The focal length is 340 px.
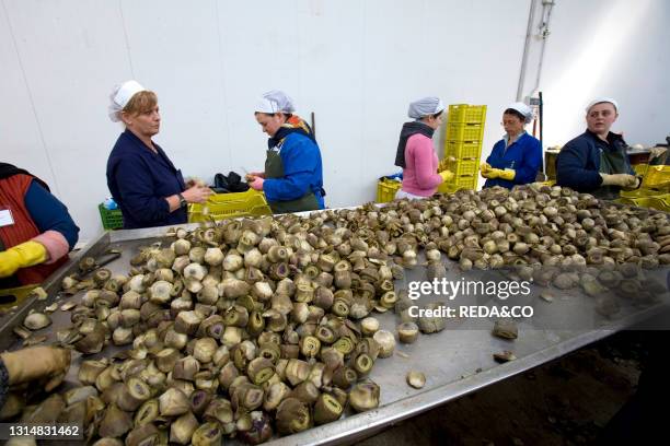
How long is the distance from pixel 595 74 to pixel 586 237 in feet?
22.9

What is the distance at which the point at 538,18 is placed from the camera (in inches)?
227

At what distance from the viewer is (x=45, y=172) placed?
11.6 feet

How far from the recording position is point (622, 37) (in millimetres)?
7000

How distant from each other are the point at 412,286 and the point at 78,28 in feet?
13.1

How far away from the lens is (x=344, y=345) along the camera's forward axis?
1.21 meters

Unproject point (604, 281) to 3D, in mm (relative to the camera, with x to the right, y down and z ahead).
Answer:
(1290, 280, 1611)

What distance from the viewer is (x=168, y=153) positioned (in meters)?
3.99

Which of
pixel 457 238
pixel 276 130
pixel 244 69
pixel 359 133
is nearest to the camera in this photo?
pixel 457 238

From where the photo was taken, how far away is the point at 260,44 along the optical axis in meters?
4.08

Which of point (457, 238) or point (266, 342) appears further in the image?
point (457, 238)

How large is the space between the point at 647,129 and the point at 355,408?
1123 cm

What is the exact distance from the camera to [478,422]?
2162mm

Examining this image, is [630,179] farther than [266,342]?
Yes

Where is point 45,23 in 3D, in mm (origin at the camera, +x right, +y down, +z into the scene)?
(-2741, -1891, 3191)

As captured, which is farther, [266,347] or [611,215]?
[611,215]

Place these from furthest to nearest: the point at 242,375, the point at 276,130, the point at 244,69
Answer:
the point at 244,69 > the point at 276,130 > the point at 242,375

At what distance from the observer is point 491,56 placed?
5.64 meters

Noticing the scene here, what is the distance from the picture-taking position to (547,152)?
5.23 meters

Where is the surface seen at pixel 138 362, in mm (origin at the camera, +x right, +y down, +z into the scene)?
(-644, 458, 1105)

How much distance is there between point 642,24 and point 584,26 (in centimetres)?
212

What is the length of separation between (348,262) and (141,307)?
905 mm

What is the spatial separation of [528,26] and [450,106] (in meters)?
2.12
